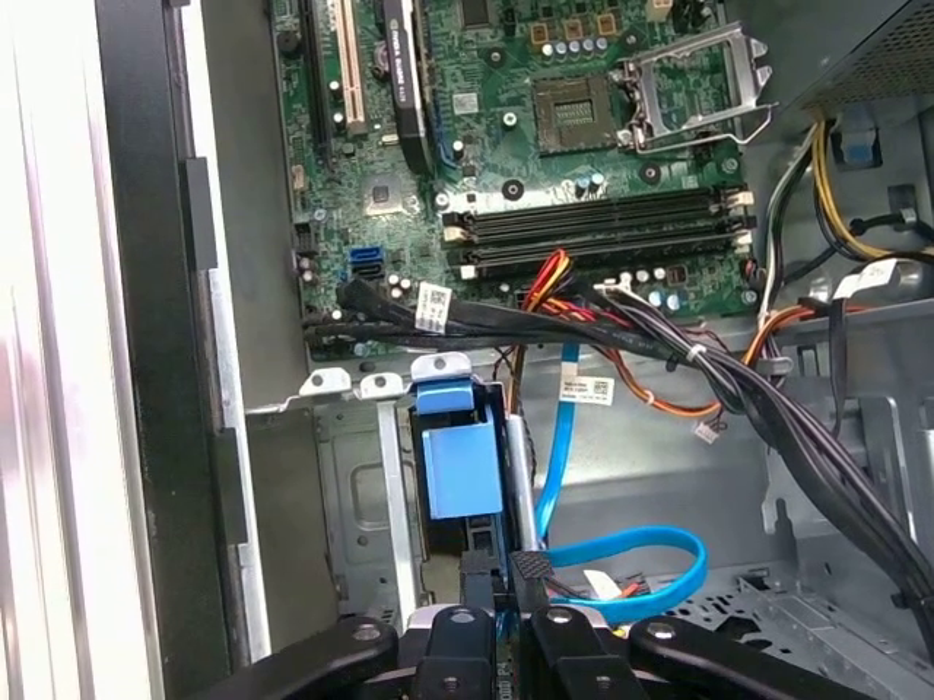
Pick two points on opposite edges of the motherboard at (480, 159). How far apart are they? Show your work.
Real size ≈ 24.4 cm
Endpoints: (288, 161), (740, 157)
Size in the image = √((740 − 288)² + (161 − 157)²) = 452 px
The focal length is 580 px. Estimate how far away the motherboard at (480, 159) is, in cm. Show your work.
Distance = focal length × real size ÷ size in the image = 580 × 24.4 ÷ 452 = 31.3 cm
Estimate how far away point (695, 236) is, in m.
0.301
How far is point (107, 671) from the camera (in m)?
0.324
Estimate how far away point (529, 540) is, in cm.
17.7
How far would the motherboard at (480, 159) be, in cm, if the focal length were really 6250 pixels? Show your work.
Distance = focal length × real size ÷ size in the image = 6250 × 24.4 ÷ 452 = 337.4 cm
